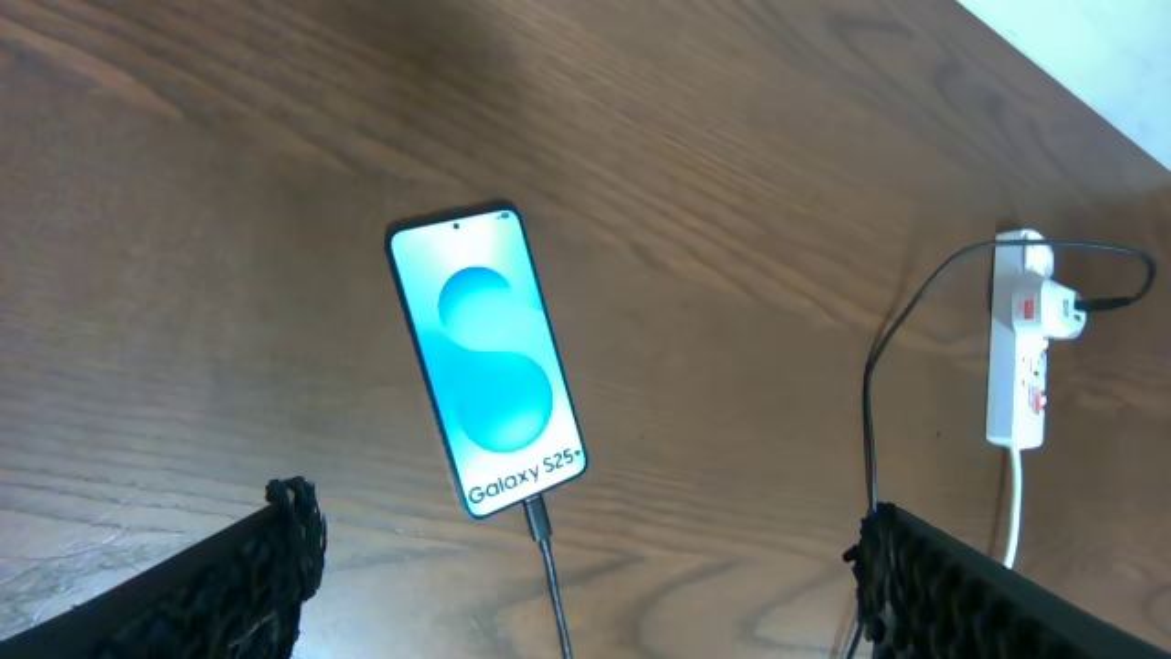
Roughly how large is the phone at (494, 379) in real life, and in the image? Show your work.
Actual size ≈ 16.1 cm
Endpoints: (447, 210), (528, 497)
Size in pixels = √((528 − 447)² + (497 − 210)²) = 298 px
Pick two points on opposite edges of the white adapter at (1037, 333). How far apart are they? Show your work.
Actual size ≈ 18.8 cm
Endpoints: (1033, 448), (1041, 247)
Size in pixels = √((1041 − 1033)² + (448 − 247)²) = 201 px
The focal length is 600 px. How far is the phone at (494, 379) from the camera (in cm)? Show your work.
Distance = focal length × actual size ÷ size in pixels = 600 × 16.1 ÷ 298 = 32.4 cm
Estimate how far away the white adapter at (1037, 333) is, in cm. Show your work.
Distance = focal length × actual size ÷ size in pixels = 600 × 18.8 ÷ 201 = 56.1 cm
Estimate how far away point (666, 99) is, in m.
0.39
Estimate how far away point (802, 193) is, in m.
0.45
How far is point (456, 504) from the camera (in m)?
0.31
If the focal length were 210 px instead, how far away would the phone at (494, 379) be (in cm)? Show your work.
Distance = focal length × actual size ÷ size in pixels = 210 × 16.1 ÷ 298 = 11.3 cm
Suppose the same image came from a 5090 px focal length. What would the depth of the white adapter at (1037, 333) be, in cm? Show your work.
Distance = focal length × actual size ÷ size in pixels = 5090 × 18.8 ÷ 201 = 476.1 cm
